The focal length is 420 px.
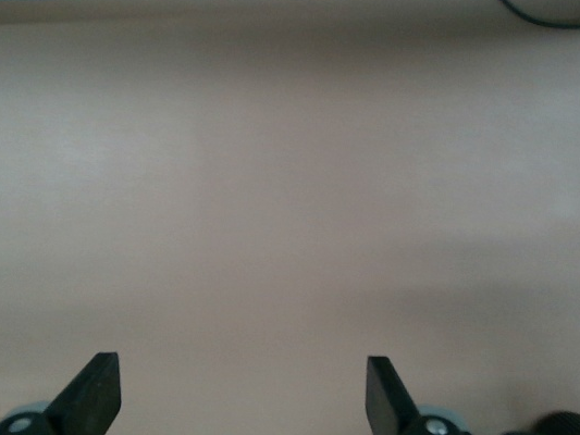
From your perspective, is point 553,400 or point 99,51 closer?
point 99,51

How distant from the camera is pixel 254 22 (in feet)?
1.734

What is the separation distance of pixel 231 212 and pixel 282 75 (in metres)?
0.187

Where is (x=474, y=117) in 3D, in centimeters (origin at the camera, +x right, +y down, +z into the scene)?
(23.6, -12.7, 54.2)

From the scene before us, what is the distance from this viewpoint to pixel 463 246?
552mm

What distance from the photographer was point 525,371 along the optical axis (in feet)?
1.852

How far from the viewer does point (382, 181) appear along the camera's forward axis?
54.5 cm

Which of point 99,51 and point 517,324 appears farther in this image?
point 517,324

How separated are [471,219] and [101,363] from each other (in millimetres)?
511

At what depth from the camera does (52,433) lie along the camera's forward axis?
0.106 metres

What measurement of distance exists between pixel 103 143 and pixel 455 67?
46.1cm

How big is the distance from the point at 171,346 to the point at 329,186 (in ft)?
0.970

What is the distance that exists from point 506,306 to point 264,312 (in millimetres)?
316

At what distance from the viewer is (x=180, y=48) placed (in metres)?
0.529

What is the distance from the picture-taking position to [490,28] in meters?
0.535

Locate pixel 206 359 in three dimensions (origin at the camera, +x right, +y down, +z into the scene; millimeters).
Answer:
(-111, 188, 555)

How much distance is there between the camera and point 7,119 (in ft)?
1.737

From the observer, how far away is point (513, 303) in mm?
558

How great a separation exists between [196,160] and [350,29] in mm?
257

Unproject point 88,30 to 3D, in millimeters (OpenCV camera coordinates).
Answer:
(-259, -240, 525)
